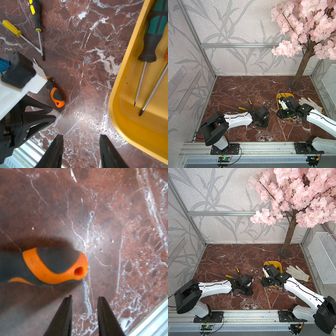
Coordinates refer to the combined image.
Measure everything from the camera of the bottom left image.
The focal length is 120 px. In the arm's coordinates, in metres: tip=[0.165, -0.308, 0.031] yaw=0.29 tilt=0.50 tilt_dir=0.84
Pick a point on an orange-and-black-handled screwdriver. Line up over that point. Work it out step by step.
Orange-and-black-handled screwdriver: at (17, 266)
Spot straight below the gripper: (75, 288)
Gap right in the image ≈ -0.044 m
Gap up in the image ≈ 0.038 m
Image right, in the arm's axes = (cos(yaw), sin(yaw)) = (cos(0.29), sin(0.29)) = (0.958, 0.286)
Image up, in the arm's axes = (-sin(yaw), cos(yaw)) = (-0.286, 0.958)
Move = gap right * image right + gap up * image up = -0.044 * (0.958, 0.286) + 0.038 * (-0.286, 0.958) = (-0.053, 0.024) m
Target = tip + move = (0.165, -0.308) + (-0.053, 0.024) = (0.112, -0.284) m
Length of the move = sqrt((-0.053)^2 + 0.024^2) = 0.058 m
Lined up before moving (within 0.02 m)? 0.058 >= 0.02, so no
